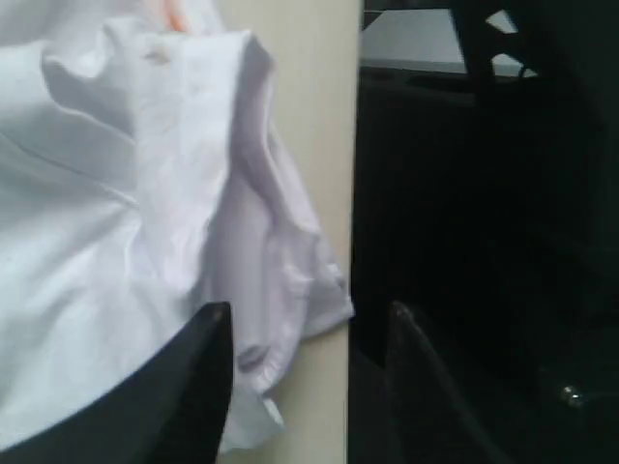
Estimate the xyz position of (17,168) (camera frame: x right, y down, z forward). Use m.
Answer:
(-0.099, -0.014, 0.165)

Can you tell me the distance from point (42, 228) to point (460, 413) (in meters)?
0.159

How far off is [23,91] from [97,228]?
0.171 ft

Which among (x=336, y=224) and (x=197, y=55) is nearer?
(x=197, y=55)

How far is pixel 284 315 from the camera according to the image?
0.612 feet

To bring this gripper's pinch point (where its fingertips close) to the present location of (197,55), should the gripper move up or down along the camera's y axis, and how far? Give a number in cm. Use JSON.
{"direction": "up", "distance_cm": 8.2}

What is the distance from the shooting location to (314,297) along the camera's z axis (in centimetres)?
19.8

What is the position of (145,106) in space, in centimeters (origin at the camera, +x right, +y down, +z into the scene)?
(-5.4, -3.5, 16.0)

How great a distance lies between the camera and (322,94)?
0.191m

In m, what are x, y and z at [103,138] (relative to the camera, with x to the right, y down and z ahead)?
(-0.072, -0.025, 0.169)

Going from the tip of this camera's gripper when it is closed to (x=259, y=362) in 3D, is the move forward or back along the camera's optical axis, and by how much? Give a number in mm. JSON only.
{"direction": "forward", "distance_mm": 62}

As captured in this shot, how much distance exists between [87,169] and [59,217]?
0.021 meters

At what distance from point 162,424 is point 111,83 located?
0.425ft

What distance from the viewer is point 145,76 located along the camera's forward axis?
0.161 metres

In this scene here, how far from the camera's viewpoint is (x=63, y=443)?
0.204ft

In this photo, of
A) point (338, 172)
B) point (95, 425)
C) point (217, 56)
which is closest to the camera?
point (95, 425)

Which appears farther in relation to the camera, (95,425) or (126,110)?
(126,110)

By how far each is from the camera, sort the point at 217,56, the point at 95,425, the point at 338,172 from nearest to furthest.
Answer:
the point at 95,425 → the point at 217,56 → the point at 338,172

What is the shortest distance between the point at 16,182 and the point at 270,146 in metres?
0.089

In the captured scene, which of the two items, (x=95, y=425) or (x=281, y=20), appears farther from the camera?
(x=281, y=20)

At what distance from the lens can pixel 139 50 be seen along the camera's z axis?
16.3 centimetres

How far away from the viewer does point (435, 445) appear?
0.080 metres

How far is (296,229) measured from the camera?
7.25 inches

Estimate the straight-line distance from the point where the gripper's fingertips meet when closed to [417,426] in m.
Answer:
0.036

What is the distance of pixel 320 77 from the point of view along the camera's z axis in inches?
7.45

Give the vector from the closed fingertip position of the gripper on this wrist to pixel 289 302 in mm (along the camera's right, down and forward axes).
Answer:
(-9, 4, 67)
